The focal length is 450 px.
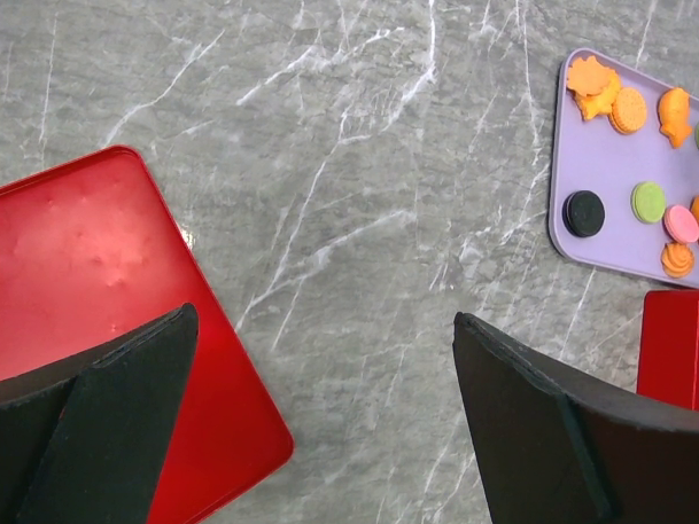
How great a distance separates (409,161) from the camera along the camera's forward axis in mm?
386

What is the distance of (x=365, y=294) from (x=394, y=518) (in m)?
0.18

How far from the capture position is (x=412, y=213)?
1.258ft

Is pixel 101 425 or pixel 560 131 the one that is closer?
pixel 101 425

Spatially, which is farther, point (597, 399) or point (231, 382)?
point (231, 382)

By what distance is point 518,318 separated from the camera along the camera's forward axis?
417mm

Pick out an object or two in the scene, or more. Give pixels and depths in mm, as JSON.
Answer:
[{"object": "lid", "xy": [79, 252], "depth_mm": 287}]

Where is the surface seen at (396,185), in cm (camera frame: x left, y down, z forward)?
(-3.9, -6.5, 38.0)

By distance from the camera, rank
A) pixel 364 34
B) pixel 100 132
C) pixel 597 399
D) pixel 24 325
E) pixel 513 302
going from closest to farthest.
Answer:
pixel 597 399
pixel 24 325
pixel 100 132
pixel 364 34
pixel 513 302

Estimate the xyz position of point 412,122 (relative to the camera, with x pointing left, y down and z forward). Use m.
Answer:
(-0.055, -0.121, 0.390)

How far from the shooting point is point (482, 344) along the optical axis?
0.390 ft

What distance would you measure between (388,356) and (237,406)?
0.12 metres

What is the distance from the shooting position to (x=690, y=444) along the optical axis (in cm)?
4.9

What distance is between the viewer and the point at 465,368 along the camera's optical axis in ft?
0.44

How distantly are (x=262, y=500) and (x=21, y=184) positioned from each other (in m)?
0.27

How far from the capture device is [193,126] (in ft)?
1.05

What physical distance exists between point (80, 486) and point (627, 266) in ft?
1.70

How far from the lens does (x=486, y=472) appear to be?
4.54 inches
